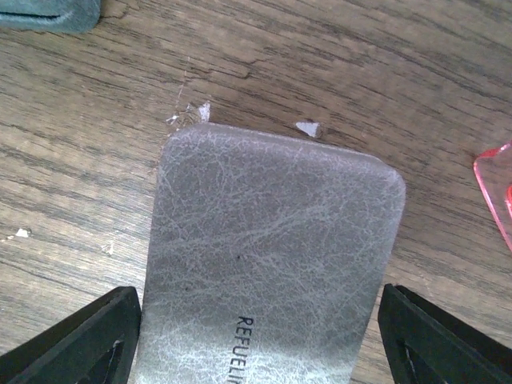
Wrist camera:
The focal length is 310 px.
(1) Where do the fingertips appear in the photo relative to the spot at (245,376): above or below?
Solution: above
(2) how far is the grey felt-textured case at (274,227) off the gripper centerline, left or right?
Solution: 0.4 cm right
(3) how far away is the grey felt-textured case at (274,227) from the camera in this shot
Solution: 8.2 cm
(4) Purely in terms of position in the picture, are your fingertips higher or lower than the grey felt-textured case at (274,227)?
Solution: lower
